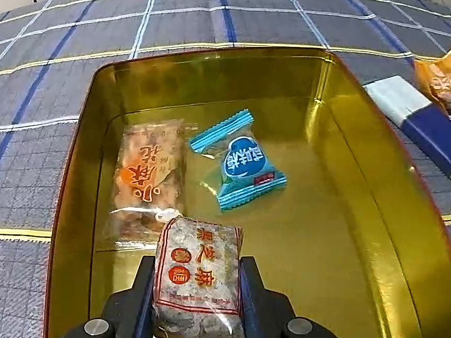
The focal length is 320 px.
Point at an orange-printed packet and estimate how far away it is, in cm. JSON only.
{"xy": [147, 198], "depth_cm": 17.5}
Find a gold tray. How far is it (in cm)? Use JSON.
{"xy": [352, 238], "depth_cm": 17.2}
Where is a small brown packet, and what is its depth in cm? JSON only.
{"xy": [439, 75], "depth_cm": 21.5}
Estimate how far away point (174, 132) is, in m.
0.204
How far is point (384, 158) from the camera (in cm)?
16.6
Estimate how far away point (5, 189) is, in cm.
21.0
